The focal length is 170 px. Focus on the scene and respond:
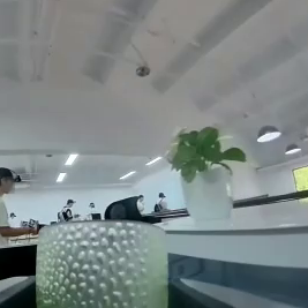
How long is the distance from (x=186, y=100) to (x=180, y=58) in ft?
3.813

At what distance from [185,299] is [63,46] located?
3.032 metres

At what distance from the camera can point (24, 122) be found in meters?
2.198

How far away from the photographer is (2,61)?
1867 millimetres

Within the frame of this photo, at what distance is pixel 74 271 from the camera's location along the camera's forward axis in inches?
1.98

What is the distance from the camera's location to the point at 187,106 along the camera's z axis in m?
4.486

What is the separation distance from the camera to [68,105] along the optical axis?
9.026 ft

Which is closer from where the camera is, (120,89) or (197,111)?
(120,89)

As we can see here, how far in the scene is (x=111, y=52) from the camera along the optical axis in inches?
104.13

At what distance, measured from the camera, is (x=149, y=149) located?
141.32 inches

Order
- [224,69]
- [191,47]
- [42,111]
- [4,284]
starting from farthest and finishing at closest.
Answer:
[224,69] → [191,47] → [42,111] → [4,284]

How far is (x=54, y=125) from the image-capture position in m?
2.512

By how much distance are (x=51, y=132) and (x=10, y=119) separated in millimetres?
659

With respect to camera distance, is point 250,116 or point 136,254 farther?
point 250,116

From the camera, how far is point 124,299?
5.2 centimetres

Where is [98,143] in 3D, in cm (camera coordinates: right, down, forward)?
(-93.6, -20.2, 292.8)

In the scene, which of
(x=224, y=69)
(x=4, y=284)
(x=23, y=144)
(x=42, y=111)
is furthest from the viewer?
(x=224, y=69)

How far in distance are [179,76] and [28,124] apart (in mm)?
2914

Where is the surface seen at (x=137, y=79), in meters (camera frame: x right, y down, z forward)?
(-0.265, -1.466, 3.414)

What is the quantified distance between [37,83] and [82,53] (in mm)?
898

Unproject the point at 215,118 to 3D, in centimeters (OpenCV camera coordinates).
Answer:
(165.6, -98.3, 490.8)

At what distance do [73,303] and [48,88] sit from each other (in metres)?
3.306

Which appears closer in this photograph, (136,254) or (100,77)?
(136,254)
